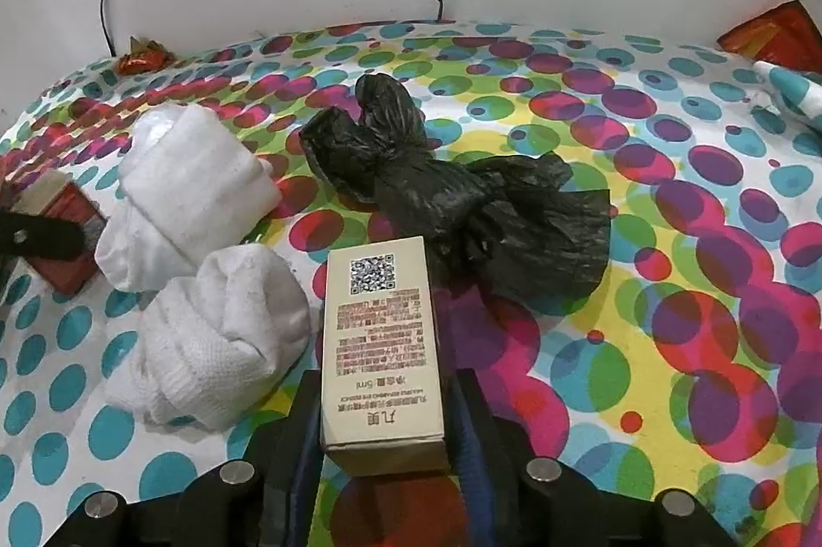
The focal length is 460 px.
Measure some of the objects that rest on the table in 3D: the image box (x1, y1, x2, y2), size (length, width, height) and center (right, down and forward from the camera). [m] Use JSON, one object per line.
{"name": "white cloth", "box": [105, 244, 310, 431], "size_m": [0.071, 0.040, 0.034], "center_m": [-0.060, 0.028, 0.130]}
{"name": "black plastic bag", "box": [301, 75, 610, 300], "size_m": [0.127, 0.060, 0.033], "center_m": [0.010, -0.030, 0.162]}

